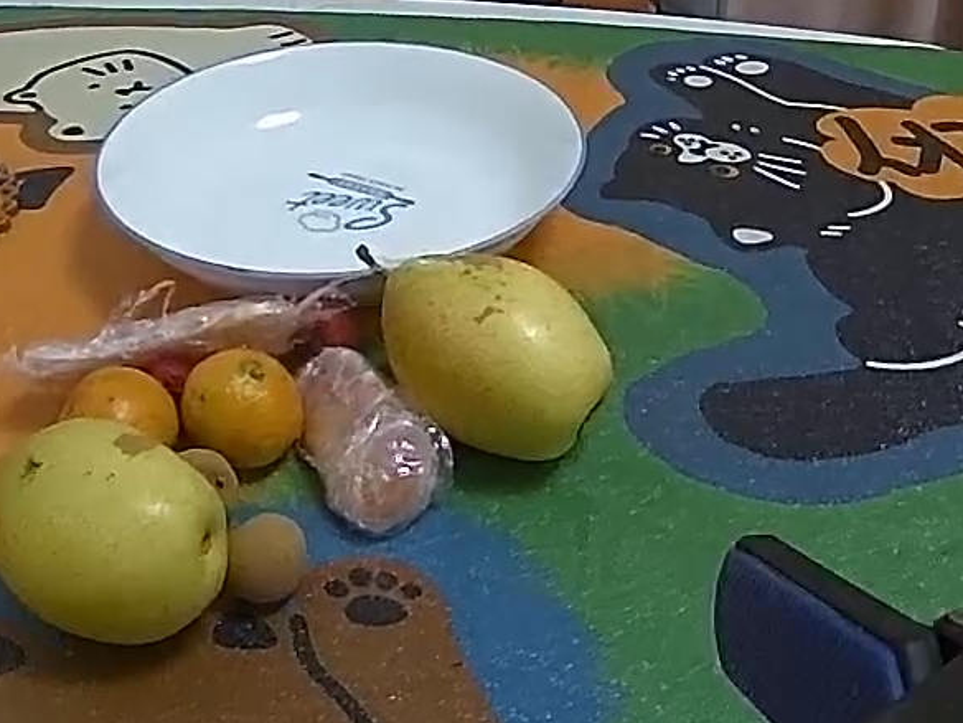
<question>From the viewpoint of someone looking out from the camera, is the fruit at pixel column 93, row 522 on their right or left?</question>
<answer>left</answer>
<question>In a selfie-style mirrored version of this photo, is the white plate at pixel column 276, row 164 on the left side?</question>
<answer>no</answer>
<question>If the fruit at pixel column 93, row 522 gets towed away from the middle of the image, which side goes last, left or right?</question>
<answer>right</answer>
